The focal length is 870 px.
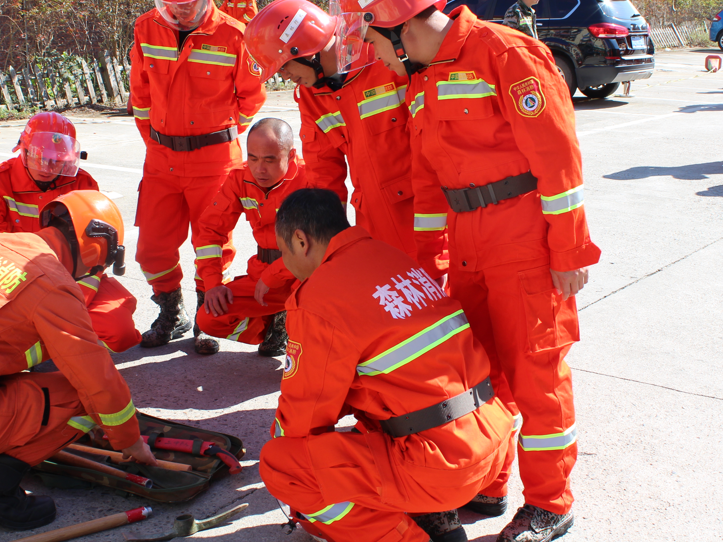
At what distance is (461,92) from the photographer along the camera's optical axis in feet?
9.84

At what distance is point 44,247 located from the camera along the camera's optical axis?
3.25 metres

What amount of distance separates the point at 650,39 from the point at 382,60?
42.5 ft

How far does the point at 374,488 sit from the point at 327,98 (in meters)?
1.84

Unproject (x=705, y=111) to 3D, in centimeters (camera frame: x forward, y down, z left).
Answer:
(1452, -265, -571)

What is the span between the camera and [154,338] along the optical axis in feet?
16.3

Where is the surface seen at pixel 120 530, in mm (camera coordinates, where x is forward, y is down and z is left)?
(3181, 943, 878)

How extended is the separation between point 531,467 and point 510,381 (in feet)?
1.01

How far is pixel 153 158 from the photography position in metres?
4.96

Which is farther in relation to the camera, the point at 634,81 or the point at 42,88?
the point at 634,81

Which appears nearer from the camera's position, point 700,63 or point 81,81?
point 81,81

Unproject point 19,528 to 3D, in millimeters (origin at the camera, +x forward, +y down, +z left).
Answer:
(3160, 933, 1240)

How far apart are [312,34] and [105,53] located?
1251 cm

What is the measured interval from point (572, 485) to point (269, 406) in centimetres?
149

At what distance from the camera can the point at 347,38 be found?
3305mm

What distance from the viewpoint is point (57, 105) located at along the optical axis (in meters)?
14.4

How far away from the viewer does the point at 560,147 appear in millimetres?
2863

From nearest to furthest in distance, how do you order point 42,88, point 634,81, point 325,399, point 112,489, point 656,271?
point 325,399, point 112,489, point 656,271, point 42,88, point 634,81

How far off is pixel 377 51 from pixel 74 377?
1.59 m

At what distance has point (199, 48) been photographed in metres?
4.79

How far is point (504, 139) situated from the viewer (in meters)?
3.03

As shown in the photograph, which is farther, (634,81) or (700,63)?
(700,63)

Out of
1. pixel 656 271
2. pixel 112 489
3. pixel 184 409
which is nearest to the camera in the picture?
pixel 112 489
